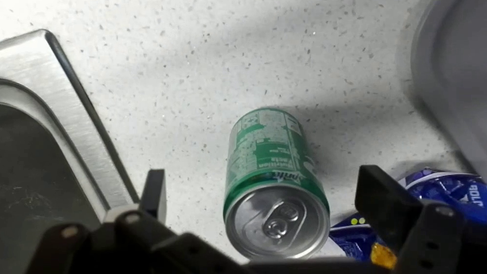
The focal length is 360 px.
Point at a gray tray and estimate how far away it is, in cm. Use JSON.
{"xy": [469, 72], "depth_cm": 23.6}
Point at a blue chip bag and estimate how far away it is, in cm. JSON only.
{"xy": [459, 194], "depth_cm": 23.0}
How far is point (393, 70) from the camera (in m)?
0.244
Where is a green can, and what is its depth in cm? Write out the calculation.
Location: (269, 150)
Edge pixels: (225, 183), (321, 183)
Size in pixels = 321 - 225 = 96 px
True size ≈ 5.1 cm
Distance from the camera = focal length × true size / size in pixels = 360 × 5.1 / 96 = 19.1 cm
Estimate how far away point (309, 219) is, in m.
0.181
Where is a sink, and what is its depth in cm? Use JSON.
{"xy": [40, 68], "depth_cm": 27.1}
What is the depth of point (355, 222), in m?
0.283
